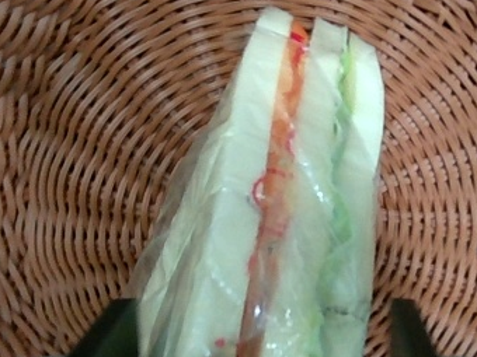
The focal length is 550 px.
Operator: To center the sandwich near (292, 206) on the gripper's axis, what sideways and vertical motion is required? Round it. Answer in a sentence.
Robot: In its own frame, the gripper should go toward the sandwich near (292, 206) by 1 centimeter to the right and 4 centimeters up.
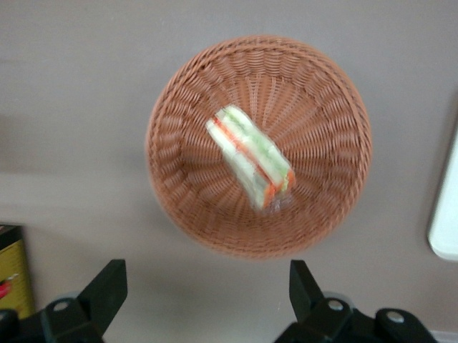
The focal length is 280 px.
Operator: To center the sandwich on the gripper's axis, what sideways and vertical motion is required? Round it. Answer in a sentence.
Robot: In its own frame, the gripper should go toward the sandwich by 4 centimeters to the right and 5 centimeters up.
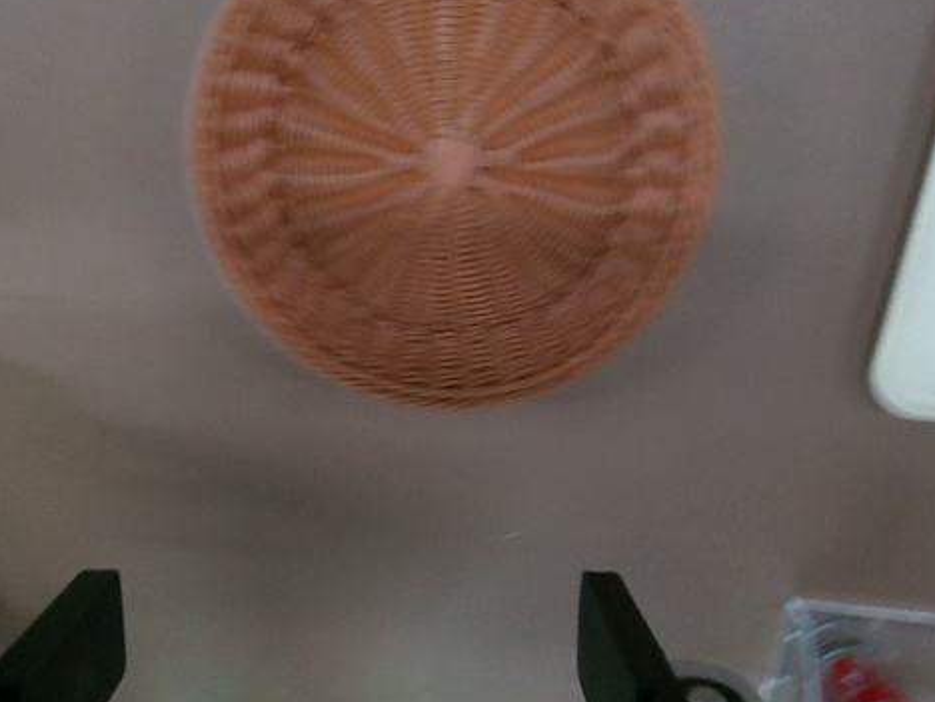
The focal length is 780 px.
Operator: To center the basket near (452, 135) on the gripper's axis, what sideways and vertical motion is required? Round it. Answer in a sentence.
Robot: In its own frame, the gripper should go toward the basket near (452, 135) by 4 centimeters to the right and 12 centimeters up.
